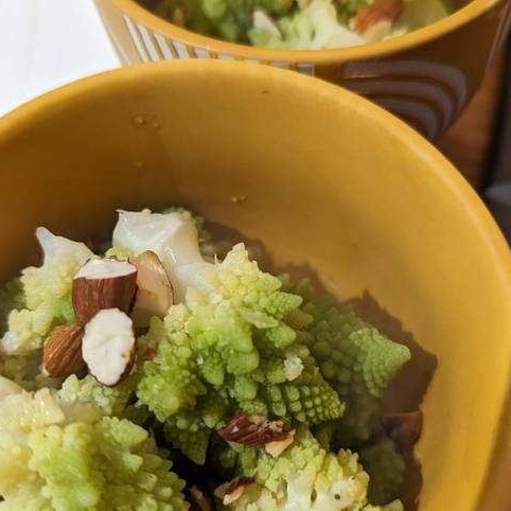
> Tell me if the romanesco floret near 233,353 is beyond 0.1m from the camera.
yes
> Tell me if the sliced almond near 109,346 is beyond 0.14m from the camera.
yes
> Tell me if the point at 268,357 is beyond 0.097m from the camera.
yes
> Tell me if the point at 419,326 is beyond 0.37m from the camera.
no
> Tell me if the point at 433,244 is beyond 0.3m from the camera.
no
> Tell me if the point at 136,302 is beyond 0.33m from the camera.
no
